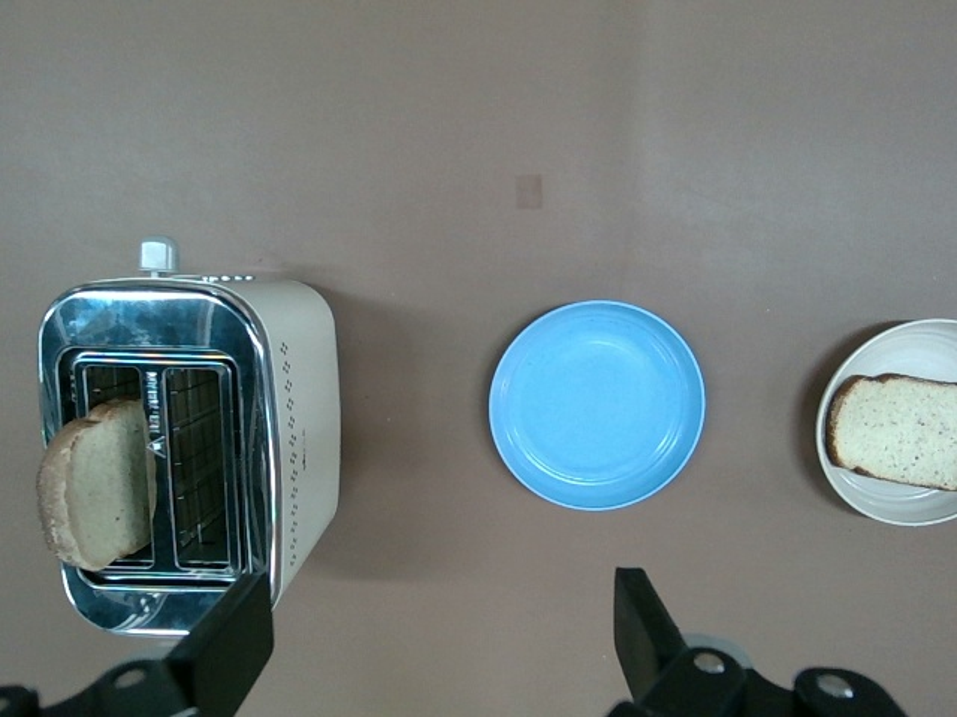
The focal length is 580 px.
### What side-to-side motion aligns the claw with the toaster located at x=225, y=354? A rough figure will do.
Best guess: 15 cm left.

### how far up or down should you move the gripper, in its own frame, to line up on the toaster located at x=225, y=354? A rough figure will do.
It's 5 cm up in the gripper's frame.

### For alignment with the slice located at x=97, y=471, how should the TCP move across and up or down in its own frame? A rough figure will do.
The gripper should go 23 cm left and 2 cm down.

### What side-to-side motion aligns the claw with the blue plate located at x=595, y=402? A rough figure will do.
Best guess: 12 cm right.

